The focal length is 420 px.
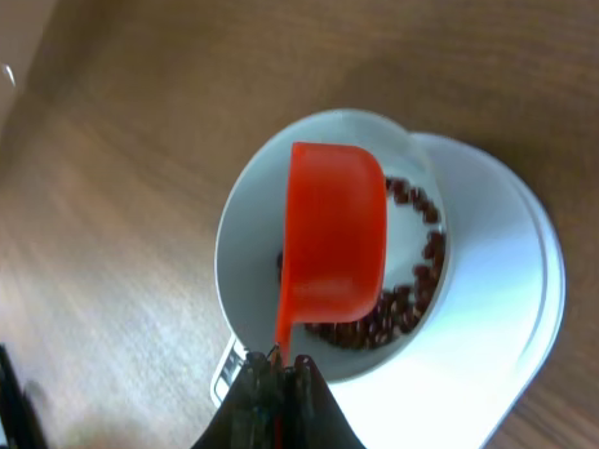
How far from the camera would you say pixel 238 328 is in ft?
0.658

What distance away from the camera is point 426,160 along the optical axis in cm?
16.0

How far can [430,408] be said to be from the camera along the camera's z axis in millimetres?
190

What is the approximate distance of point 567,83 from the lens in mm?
218

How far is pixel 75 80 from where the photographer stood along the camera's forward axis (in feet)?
2.010

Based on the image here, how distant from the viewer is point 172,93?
0.441m

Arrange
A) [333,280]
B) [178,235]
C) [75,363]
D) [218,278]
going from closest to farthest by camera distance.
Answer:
[333,280] → [218,278] → [178,235] → [75,363]

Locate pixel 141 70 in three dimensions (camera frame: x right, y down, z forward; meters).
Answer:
(-0.190, -0.185, 0.494)

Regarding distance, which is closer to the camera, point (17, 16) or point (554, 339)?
point (554, 339)

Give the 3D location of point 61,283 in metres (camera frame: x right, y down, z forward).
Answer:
(-0.290, 0.072, 0.499)

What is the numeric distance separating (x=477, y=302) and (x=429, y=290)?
2.0 centimetres

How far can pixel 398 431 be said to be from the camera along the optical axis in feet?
0.672

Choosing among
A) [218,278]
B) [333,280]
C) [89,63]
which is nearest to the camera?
[333,280]

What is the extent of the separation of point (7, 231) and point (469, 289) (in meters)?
0.708

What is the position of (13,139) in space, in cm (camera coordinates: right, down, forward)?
(-50.7, -15.0, 72.1)

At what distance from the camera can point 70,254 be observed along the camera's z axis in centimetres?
50.1

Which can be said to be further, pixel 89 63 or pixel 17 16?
pixel 17 16

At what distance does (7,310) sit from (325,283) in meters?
0.631

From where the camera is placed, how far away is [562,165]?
0.211 meters

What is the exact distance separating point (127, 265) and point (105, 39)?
1.175 ft

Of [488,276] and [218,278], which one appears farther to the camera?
[218,278]

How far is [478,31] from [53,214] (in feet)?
1.781

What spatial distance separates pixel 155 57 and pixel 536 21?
1.302 feet
